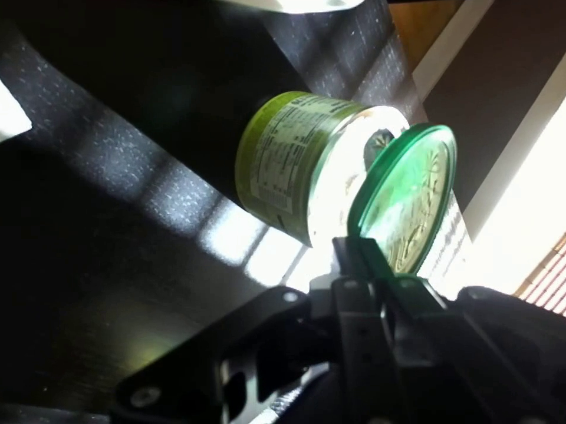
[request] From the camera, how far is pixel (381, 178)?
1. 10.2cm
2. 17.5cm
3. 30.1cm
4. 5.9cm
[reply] 2
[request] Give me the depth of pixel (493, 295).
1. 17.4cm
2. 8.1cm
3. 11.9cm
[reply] 3
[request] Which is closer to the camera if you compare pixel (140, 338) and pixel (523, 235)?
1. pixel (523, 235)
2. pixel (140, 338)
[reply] 2
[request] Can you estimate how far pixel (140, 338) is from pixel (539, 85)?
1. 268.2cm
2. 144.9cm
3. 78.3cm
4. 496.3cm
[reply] 2
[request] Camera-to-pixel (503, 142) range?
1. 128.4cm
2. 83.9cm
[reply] 1
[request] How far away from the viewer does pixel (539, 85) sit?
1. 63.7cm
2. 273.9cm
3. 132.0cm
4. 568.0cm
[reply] 3
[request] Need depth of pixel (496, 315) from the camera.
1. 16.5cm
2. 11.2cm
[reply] 2
